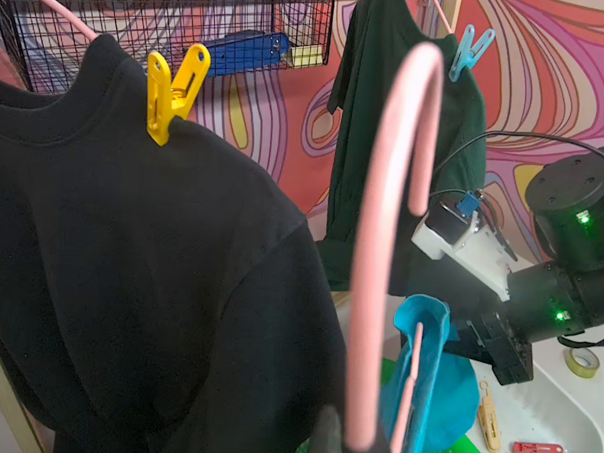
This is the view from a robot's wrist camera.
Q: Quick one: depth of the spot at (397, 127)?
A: 2.7 inches.
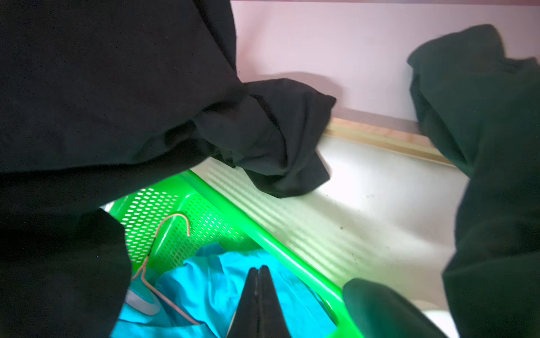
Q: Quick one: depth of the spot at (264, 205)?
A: 12.3 inches.
